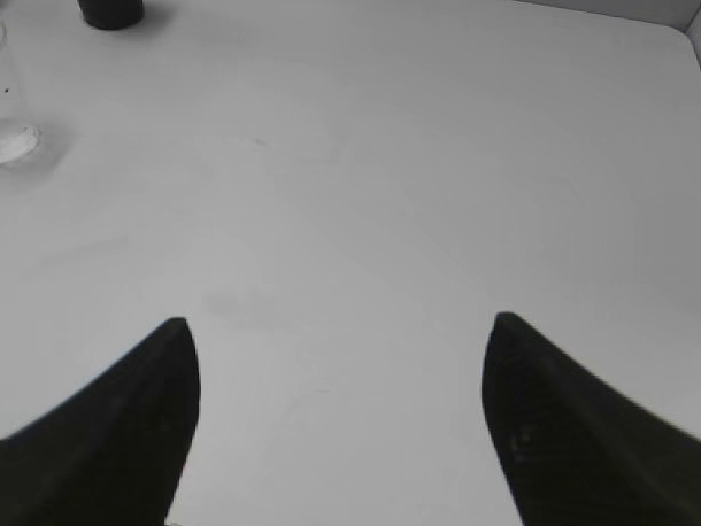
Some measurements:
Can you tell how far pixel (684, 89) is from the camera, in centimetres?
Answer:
The distance from the camera to pixel (684, 89) is 54.9 cm.
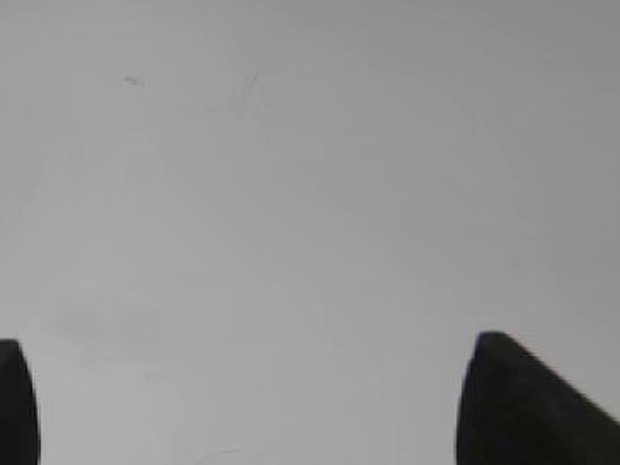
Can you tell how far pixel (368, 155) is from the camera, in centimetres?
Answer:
The distance from the camera to pixel (368, 155) is 44.9 cm.
